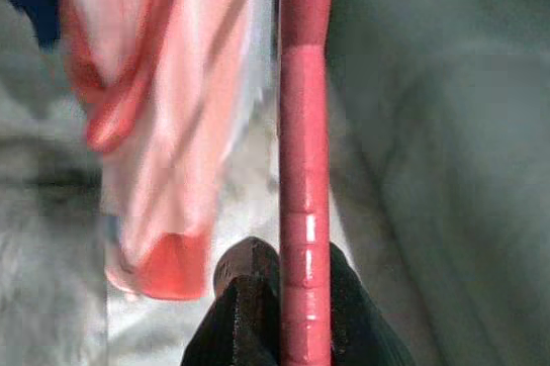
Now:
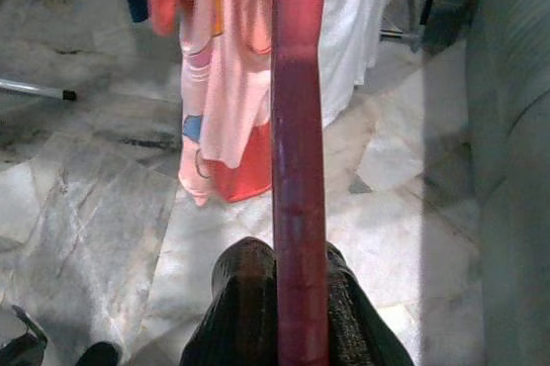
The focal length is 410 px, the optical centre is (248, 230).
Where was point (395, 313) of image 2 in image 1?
hidden
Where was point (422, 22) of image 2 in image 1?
hidden
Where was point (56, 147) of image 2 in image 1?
out of view
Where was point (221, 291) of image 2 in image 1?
on the gripper
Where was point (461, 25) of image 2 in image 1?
hidden
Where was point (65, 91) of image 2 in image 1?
out of view
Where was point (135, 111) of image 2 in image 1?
[32, 152]
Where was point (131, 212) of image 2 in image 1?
[61, 255]
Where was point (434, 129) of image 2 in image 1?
hidden
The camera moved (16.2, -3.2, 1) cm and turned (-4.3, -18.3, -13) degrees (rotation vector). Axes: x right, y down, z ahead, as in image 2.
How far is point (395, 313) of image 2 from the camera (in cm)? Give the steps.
Same point in image 1: hidden, so can't triangulate
Estimated depth: about 78.0 cm
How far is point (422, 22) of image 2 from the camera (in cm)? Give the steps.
Same point in image 1: hidden, so can't triangulate
Estimated depth: about 107.0 cm
